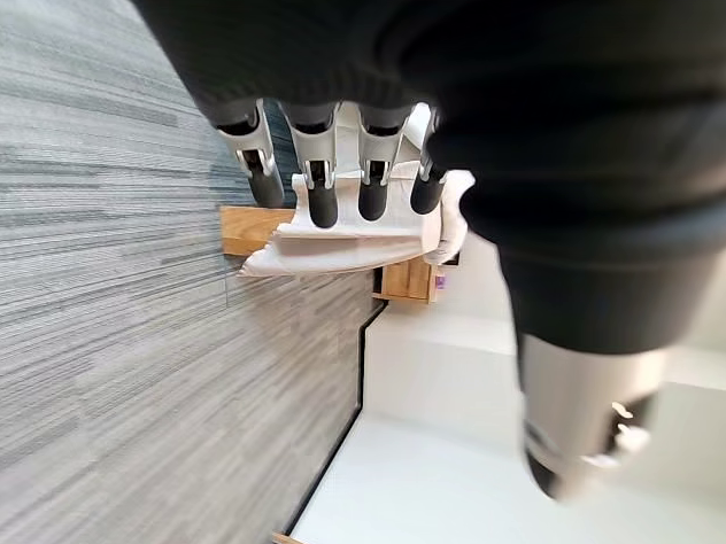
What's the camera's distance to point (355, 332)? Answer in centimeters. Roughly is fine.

Its depth is about 210 cm.

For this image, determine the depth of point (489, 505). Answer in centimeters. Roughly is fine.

The depth is 164 cm.

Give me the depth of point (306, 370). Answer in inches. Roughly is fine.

I'd say 62 in.

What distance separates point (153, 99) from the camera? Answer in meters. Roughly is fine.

Point (153, 99) sits about 0.81 m away.

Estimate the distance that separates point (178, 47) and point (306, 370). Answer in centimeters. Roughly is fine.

Around 158 cm, point to point.

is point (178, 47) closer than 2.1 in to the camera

No.

